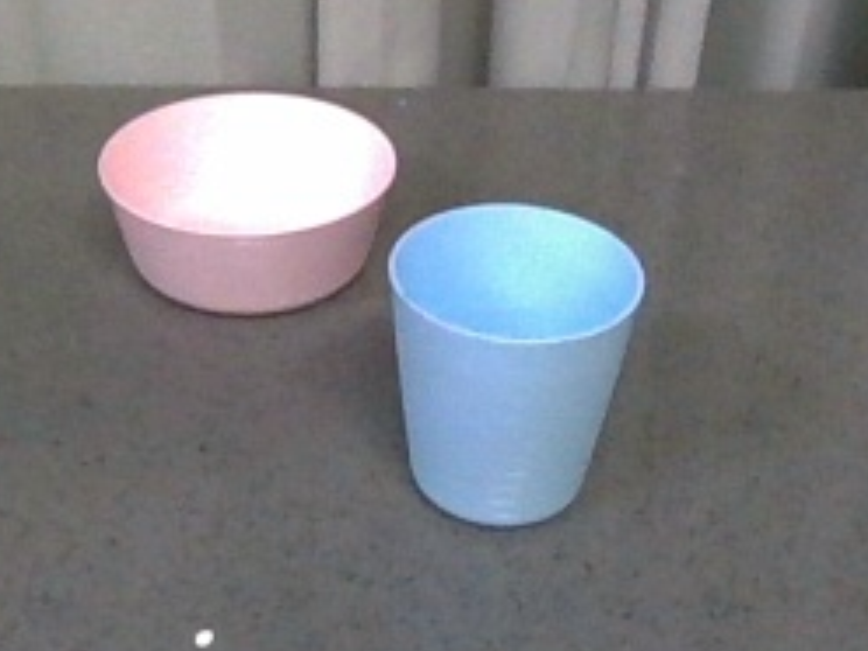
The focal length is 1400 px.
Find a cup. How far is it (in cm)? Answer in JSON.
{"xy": [512, 295], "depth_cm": 46.3}
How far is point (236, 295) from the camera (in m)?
0.541
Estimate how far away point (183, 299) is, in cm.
55.1
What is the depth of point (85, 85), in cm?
73.7
